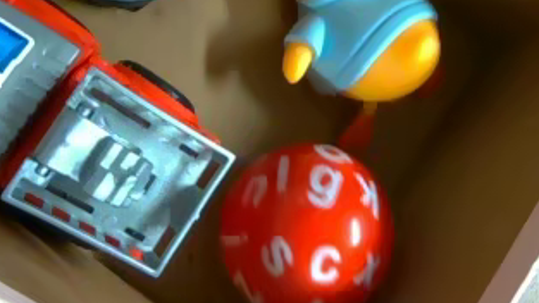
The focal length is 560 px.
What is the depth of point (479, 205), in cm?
20.1
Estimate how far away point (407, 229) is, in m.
0.23
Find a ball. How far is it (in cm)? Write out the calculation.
Position in the image: (305, 214)
Edges: (224, 261), (387, 206)
Size in the image = √((387 − 224)² + (261 − 206)²) = 172 px
Actual size ≈ 6.4 cm
Distance from the camera = focal length × actual size / size in the image = 560 × 6.4 / 172 = 20.8 cm
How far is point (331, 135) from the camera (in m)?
0.25
